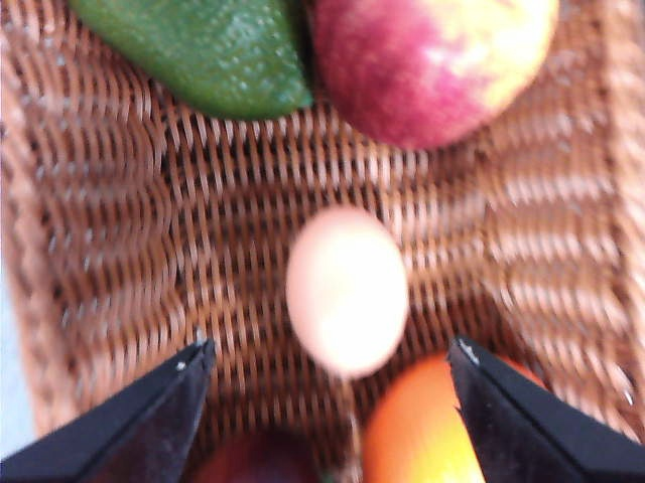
If this photo were rotated 90 degrees counterclockwise, would the green fruit @ (229,55) be above or below the egg @ (346,269)?
Below.

Of the apple @ (417,72) or the green fruit @ (229,55), which would a left-moving sweep hit last?
The green fruit.

If the photo were flipped upside down, which of the egg @ (346,269) or the orange fruit @ (415,440) would end up nearer the bottom edge?
The egg.

For someone standing behind the camera and looking the same way, is the basket @ (153,215) to their left or right?
Left.

